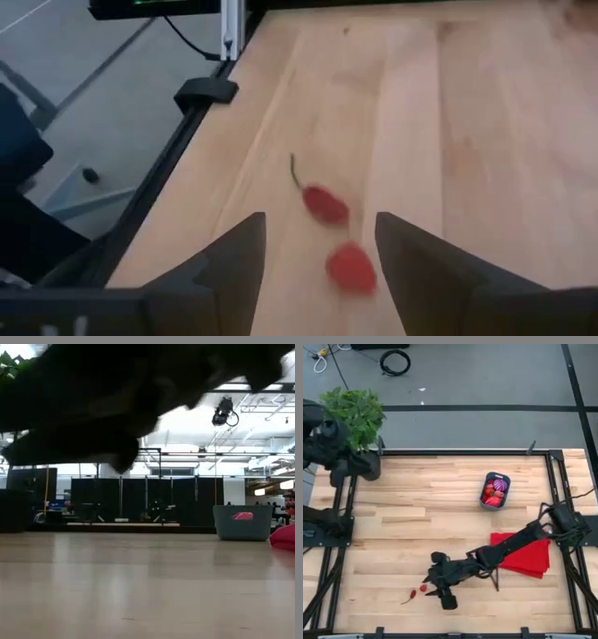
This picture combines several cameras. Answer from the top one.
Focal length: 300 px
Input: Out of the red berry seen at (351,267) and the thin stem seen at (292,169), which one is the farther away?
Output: the thin stem
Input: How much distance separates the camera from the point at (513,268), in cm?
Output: 15.5 cm
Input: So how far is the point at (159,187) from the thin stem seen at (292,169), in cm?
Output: 10.3 cm
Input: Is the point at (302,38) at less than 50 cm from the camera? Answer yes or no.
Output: yes
